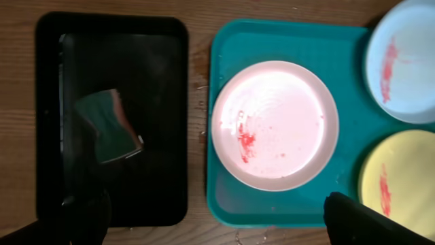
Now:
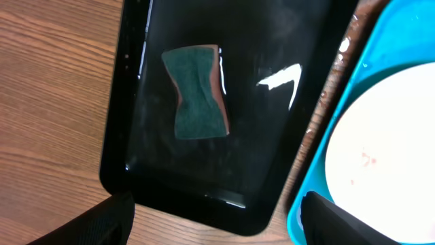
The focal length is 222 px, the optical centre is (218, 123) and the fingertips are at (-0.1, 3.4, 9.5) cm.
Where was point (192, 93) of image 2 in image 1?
[102, 125]
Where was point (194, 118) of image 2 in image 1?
[108, 143]
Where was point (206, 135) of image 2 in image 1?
[122, 153]
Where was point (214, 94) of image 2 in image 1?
[120, 122]
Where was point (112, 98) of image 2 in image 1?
[38, 149]
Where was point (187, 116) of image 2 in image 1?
[103, 143]
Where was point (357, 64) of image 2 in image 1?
[210, 77]
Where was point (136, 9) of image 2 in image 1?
[46, 75]
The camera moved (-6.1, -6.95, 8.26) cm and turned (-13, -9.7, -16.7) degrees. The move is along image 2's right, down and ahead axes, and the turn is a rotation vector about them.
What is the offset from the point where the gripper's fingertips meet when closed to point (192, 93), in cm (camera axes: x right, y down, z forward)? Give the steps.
Same point in image 1: (102, 125)
Lens distortion: small
Corrected for the turn = (102, 125) rotated by (13, 9.7, 16.7) degrees = (154, 49)
Parallax in y = 49 − 93 = -44 px
Pixels from centre = 49 − 123 = -74 px
Depth = (focal length × move down − pixels from centre × move ahead) / parallax = (222 × (-6.95) − (-74) × 8.26) / (-44) = (-1542.9 − (-611.24)) / (-44) = -931.66 / (-44) = 21.2 cm
Right of the camera = (x − centre x) × depth / focal length = (192 − 218) × 21.2 / 222 = -2.5 cm
Down from the camera = (y − centre y) × depth / focal length = (93 − 123) × 21.2 / 222 = -2.9 cm
From the fingertips = (right, down, depth) − fingertips = (-2.5, -2.9, 21.2) − (-0.1, 3.4, 9.5) = (-2.4, -6.3, 11.7) cm
Between the fingers? no
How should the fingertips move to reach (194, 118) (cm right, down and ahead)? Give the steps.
Same point in image 1: (108, 143)
Lens distortion: small
Corrected for the turn = (108, 143) rotated by (13, 9.7, 16.7) degrees = (156, 67)
Parallax in y = 67 − 118 = -51 px
Pixels from centre = 67 − 123 = -56 px
Depth = (focal length × move down − pixels from centre × move ahead) / parallax = (222 × (-6.95) − (-56) × 8.26) / (-51) = (-1542.9 − (-462.56)) / (-51) = -1080.34 / (-51) = 21.2 cm
Right of the camera = (x − centre x) × depth / focal length = (194 − 218) × 21.2 / 222 = -2.3 cm
Down from the camera = (y − centre y) × depth / focal length = (118 − 123) × 21.2 / 222 = -0.5 cm
From the fingertips = (right, down, depth) − fingertips = (-2.3, -0.5, 21.2) − (-0.1, 3.4, 9.5) = (-2.2, -3.9, 11.7) cm
Between the fingers? no
